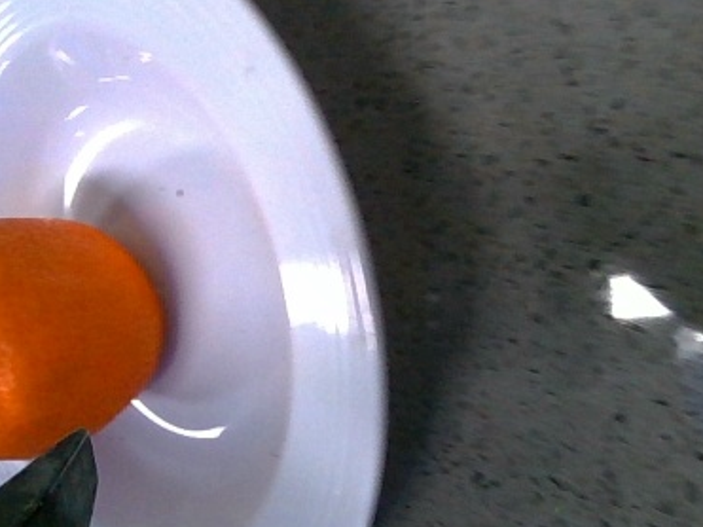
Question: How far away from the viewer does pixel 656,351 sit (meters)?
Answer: That's 0.150 meters.

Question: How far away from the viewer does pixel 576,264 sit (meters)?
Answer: That's 0.157 meters.

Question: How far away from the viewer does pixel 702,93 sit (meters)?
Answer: That's 0.138 meters.

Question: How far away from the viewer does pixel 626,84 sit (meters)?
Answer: That's 0.145 meters.

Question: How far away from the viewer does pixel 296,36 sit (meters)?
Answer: That's 0.192 meters.

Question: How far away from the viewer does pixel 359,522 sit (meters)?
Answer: That's 0.164 meters.

